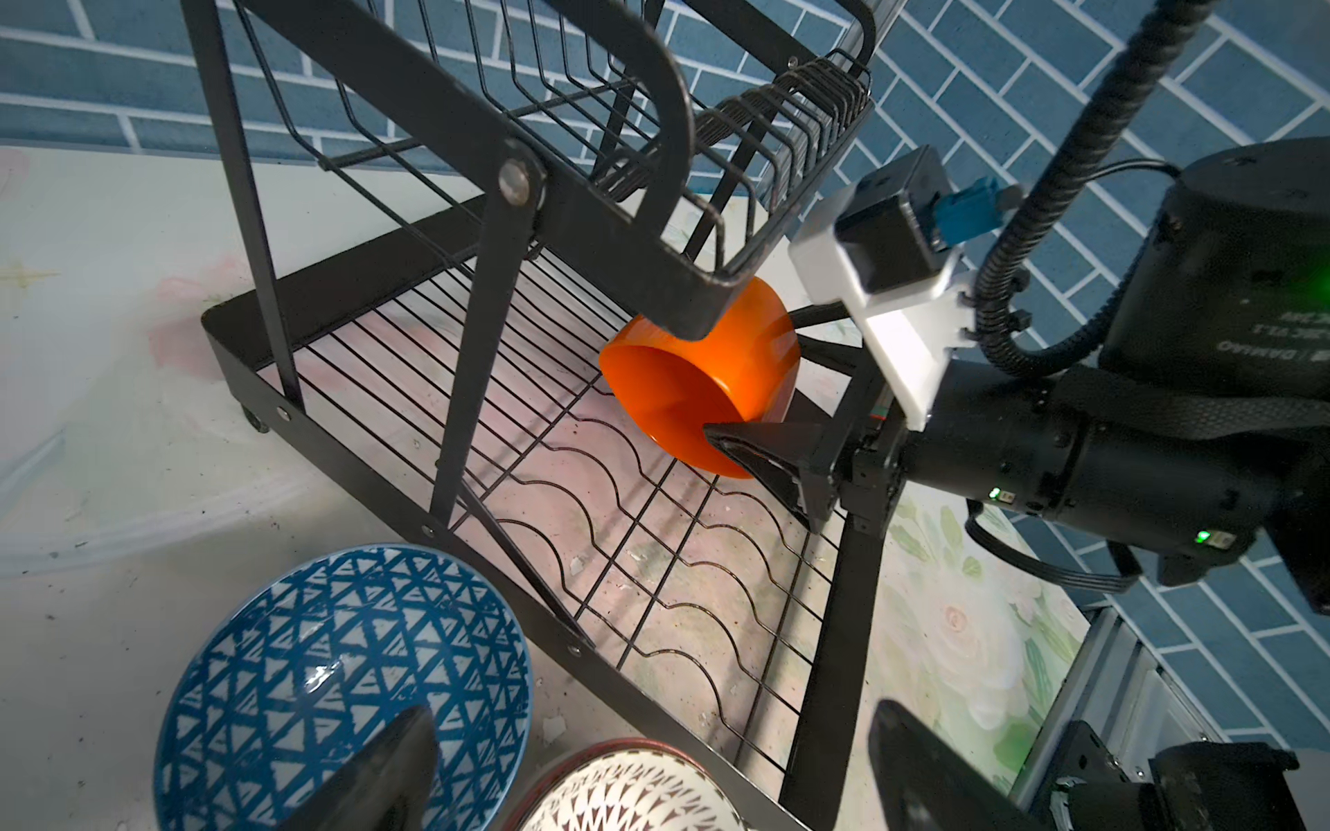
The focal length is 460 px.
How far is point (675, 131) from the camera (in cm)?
9.1
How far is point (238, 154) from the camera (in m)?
0.152
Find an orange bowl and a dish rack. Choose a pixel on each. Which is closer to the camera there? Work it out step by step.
Orange bowl: at (722, 379), depth: about 21.3 cm
Dish rack: at (492, 281), depth: about 12.7 cm
Depths: 12.7 < 21.3
Answer: dish rack
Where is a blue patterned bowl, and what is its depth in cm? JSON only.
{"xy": [381, 630], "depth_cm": 21.8}
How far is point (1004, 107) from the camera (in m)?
0.528
